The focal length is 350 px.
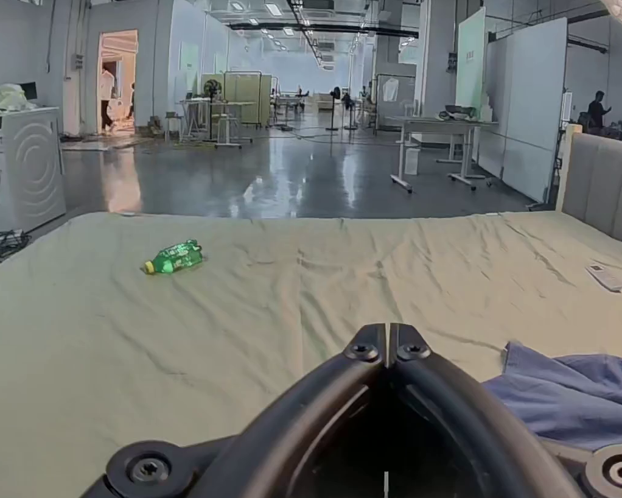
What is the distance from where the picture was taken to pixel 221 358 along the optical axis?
59.3 cm

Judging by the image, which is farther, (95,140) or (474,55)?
(95,140)

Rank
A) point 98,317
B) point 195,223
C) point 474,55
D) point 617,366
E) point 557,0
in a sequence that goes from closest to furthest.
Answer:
point 617,366, point 98,317, point 195,223, point 474,55, point 557,0

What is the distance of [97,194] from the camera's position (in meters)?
3.232

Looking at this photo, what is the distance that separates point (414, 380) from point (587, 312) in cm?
79.4

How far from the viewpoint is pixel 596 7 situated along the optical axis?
475.3 centimetres

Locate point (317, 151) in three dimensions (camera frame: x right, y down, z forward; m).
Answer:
(0.076, -1.512, 5.275)

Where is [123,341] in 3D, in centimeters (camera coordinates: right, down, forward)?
(-36.0, 18.8, 60.7)

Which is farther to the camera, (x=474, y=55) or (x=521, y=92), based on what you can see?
(x=474, y=55)

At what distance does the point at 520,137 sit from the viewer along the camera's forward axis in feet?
9.819

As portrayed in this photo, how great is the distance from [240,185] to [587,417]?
3.594 metres

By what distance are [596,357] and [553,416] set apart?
183mm

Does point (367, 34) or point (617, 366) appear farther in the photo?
point (367, 34)

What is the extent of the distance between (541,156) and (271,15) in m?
6.820

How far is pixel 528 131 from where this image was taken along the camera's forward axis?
282.6 cm

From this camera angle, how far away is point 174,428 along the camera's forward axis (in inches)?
17.62

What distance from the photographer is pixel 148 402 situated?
48.7cm

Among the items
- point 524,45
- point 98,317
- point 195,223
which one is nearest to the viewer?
point 98,317

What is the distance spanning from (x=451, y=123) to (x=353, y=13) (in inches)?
211.39

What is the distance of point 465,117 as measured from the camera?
332.7 cm

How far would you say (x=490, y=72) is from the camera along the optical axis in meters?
3.566

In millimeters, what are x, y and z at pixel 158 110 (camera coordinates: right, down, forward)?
(-3249, -2624, 6400)

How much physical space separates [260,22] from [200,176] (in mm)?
5024
